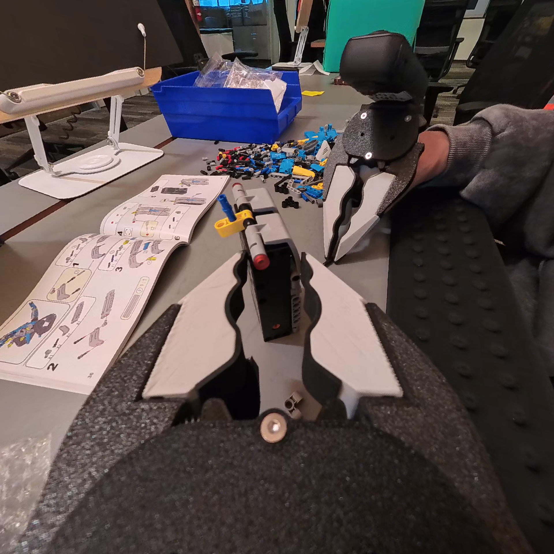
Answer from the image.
Input: Give the depth of pixel (x=484, y=435) relative to the camera.
Output: It's roughly 135 millimetres from the lens.
Input: Give the depth of pixel (x=296, y=478) relative to the camera.
Output: It's roughly 44 millimetres from the lens.
Input: Give the depth of pixel (x=296, y=176) relative to the camera.
Output: It's roughly 400 millimetres from the lens.
Input: Give the depth of pixel (x=33, y=199) relative to the camera.
Output: It's roughly 387 millimetres from the lens.
Input: Give the depth of pixel (x=483, y=107) relative to the camera.
Output: It's roughly 758 millimetres from the lens.
